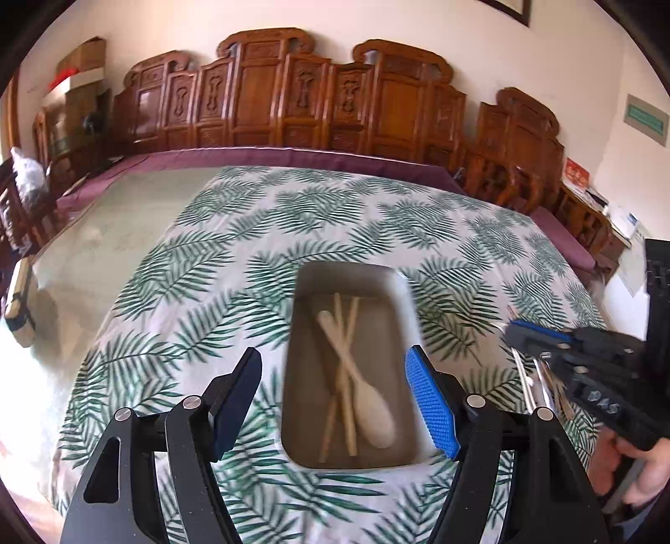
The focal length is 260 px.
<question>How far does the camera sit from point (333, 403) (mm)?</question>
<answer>225</answer>
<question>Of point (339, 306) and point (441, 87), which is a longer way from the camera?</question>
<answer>point (441, 87)</answer>
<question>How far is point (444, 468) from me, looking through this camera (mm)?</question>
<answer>182</answer>
